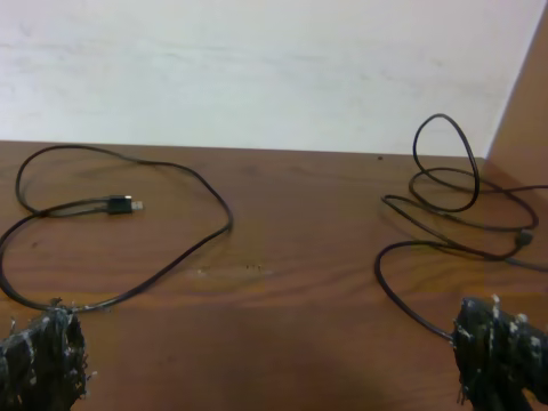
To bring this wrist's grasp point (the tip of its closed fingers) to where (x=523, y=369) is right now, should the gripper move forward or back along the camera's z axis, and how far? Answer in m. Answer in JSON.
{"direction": "back", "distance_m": 0.025}

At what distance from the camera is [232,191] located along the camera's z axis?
496 mm

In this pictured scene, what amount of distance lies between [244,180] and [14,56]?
1.198 feet

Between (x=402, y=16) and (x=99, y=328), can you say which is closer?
(x=99, y=328)

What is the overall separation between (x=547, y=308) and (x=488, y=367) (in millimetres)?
375

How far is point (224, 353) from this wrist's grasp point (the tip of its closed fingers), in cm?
20.4

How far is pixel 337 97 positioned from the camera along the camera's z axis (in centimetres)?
60.4

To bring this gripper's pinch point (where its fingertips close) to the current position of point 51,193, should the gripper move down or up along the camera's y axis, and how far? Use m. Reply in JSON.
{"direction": "up", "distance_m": 0.049}

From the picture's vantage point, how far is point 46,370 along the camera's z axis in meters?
0.079

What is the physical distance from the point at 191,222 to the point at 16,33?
364 mm

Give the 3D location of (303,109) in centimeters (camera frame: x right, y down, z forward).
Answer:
(4.7, -15.7, 60.5)

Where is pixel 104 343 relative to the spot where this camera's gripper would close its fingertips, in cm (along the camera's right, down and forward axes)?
(-12.4, 6.9, 17.9)

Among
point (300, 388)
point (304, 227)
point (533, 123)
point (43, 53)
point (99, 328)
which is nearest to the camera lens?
point (300, 388)

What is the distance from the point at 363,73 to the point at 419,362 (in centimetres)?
44.6

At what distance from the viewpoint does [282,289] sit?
34.8 centimetres

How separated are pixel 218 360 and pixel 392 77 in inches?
20.23

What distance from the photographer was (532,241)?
476 millimetres

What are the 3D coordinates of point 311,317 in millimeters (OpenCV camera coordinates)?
(32, 97, 322)

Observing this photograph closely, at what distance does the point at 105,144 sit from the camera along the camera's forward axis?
1.909 ft

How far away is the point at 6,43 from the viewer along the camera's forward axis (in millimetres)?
489

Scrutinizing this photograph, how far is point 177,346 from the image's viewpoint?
28.0 cm

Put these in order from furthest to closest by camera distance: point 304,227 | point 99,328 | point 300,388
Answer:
point 304,227 → point 99,328 → point 300,388

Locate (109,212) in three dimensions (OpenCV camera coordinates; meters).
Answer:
(-0.191, 0.008, 0.421)

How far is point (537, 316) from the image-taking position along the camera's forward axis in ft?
1.178

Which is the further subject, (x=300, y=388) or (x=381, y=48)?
(x=381, y=48)

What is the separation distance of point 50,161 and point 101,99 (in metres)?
0.117

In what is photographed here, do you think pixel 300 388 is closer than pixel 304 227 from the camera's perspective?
Yes
